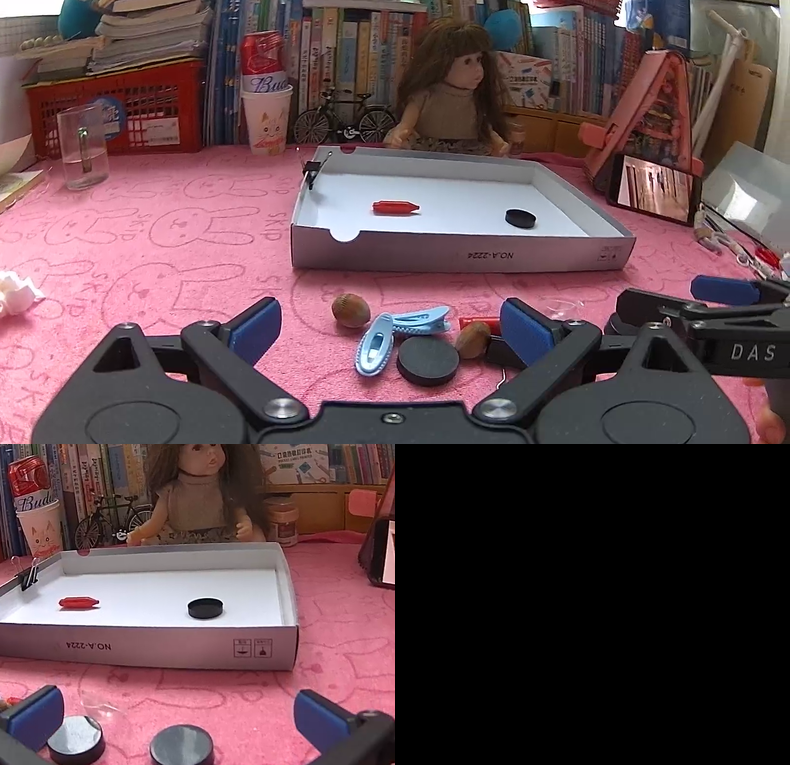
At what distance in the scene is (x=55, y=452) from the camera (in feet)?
1.949

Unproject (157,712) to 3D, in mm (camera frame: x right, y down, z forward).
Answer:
(-25, 68, 223)

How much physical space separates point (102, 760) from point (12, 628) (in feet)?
0.494

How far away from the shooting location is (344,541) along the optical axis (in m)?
0.558

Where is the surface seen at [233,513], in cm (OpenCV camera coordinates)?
(5.2, -13.0, 51.0)

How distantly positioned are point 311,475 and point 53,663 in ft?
1.628

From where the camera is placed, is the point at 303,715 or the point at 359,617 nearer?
the point at 303,715

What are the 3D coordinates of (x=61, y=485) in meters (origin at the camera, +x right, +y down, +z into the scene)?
(-0.251, -0.223, 0.620)

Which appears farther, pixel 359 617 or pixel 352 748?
pixel 359 617

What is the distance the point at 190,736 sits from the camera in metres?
0.187

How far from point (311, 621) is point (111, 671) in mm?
180

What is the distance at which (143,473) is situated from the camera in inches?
24.29

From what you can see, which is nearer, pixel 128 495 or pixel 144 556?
pixel 144 556

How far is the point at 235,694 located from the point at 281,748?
2.21 inches

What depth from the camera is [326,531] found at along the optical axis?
0.579m

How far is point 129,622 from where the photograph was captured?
0.341 meters

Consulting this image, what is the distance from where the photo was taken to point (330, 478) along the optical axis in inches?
22.00

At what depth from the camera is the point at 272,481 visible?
1.876ft

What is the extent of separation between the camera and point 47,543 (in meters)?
0.578

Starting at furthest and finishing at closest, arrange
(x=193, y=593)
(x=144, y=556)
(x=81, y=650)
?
1. (x=144, y=556)
2. (x=193, y=593)
3. (x=81, y=650)

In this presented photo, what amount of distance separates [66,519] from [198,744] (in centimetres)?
57.3

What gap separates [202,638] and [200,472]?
32.1 centimetres

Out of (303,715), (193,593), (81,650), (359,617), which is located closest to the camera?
(303,715)
